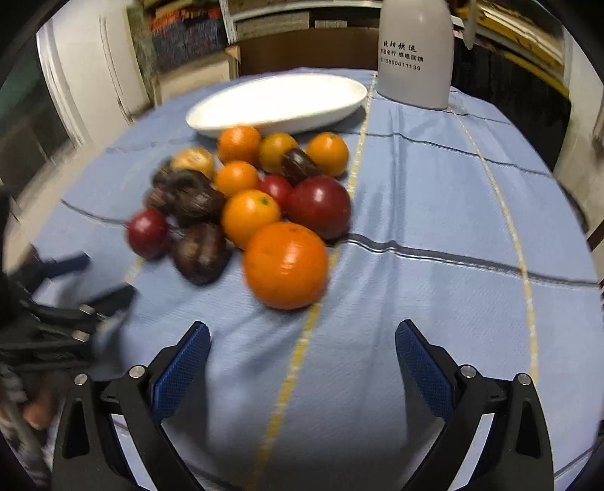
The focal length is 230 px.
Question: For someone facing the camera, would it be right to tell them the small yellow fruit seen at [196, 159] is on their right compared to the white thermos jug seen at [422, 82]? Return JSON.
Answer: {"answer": "yes"}

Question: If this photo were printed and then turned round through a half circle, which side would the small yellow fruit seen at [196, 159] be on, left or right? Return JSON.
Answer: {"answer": "right"}

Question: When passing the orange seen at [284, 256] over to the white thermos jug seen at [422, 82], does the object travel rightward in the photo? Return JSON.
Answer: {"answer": "yes"}

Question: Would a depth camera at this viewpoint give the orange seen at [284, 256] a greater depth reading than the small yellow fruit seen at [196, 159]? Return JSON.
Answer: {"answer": "no"}

